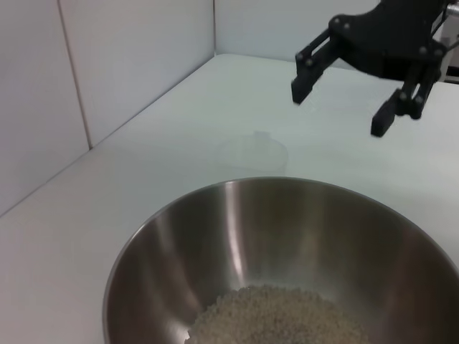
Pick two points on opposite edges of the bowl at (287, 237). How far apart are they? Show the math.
True size ≈ 22.0 cm
Opposite edges: (116, 260), (450, 260)
Apparent size = 450 - 116 = 334 px
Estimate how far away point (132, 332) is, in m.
0.286
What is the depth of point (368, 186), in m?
0.496
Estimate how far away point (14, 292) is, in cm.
38.3
